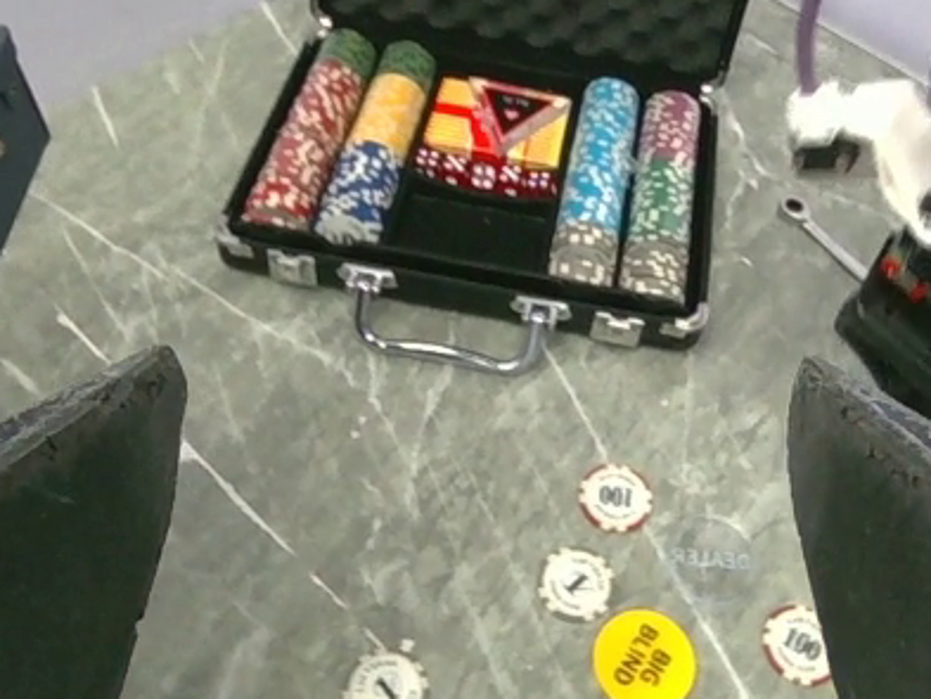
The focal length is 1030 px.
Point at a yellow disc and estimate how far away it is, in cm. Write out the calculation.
Pixel: (643, 655)
Opposite edges: (610, 697), (678, 629)
Size in the image = √((678 - 610)² + (697 - 629)²) = 96 px
Actual size ≈ 4.8 cm
Depth = focal length × actual size / size in the image = 1030 × 4.8 / 96 = 51.5 cm
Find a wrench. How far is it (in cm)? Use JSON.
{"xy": [797, 212], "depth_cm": 71.0}
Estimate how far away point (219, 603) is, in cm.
50.4
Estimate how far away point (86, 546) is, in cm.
11.6
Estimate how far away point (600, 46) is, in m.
0.728
